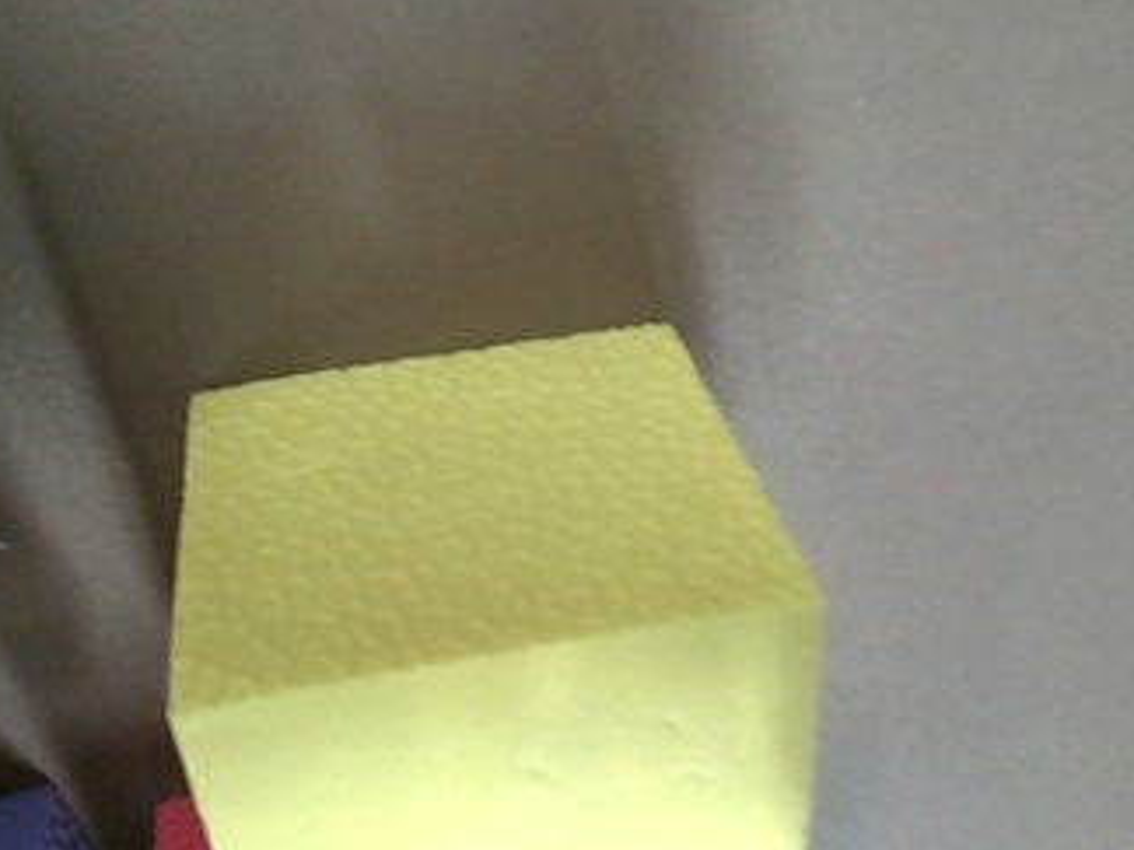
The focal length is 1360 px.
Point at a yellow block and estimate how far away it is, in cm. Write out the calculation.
Pixel: (498, 687)
Opposite edges: (185, 771), (822, 635)
Span in the image = √((822 - 185)² + (771 - 635)²) = 651 px
Physical span ≈ 5.9 cm
Distance from the camera = focal length · physical span / span in the image = 1360 · 5.9 / 651 = 12.3 cm
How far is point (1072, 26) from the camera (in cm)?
16.5
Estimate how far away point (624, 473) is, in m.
0.144
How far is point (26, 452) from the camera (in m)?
0.164
